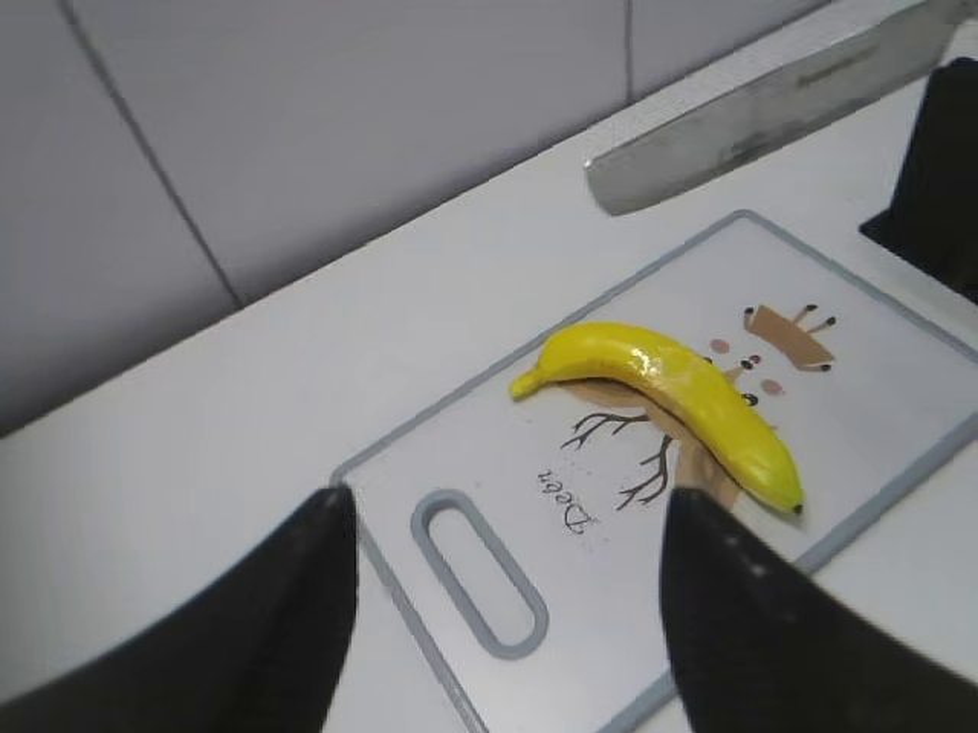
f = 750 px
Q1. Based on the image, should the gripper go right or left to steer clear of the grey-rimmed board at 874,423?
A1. left

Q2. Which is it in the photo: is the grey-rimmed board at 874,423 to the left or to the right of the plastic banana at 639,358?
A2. right

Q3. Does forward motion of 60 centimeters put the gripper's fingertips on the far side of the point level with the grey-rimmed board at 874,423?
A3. yep

